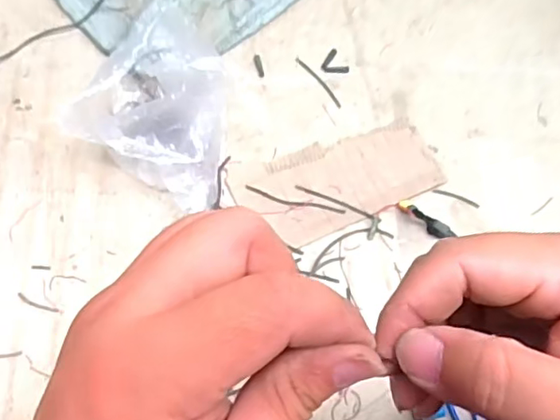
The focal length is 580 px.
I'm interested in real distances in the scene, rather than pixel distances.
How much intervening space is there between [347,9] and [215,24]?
226 millimetres

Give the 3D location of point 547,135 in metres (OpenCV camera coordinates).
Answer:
(0.419, -0.116, 0.904)

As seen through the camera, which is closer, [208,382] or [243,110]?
[208,382]

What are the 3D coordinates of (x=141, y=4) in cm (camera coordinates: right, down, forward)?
(-22.4, -33.5, 95.3)

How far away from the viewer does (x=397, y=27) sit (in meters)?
0.97

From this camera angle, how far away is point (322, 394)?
0.17m

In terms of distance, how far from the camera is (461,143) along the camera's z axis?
2.914 ft

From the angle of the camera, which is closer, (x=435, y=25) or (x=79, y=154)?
(x=79, y=154)

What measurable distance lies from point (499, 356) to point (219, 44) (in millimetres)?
847

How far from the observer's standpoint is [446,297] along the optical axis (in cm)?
18.0

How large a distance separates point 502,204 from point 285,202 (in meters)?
0.32

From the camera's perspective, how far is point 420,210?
0.82 m

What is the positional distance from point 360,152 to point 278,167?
0.13m

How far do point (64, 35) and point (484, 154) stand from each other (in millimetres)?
690

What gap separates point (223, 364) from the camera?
14.3cm

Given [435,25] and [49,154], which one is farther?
[435,25]

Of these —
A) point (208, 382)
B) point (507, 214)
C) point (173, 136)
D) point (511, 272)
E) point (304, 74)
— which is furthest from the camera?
point (304, 74)

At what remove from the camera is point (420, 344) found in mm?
177

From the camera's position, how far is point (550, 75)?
37.80 inches

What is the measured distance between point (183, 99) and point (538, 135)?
0.55m

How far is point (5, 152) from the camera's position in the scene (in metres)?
0.86

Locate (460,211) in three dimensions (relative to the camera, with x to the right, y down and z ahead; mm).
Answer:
(262, 2, 840)

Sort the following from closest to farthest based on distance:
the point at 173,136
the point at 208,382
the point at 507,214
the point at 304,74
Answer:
the point at 208,382
the point at 173,136
the point at 507,214
the point at 304,74
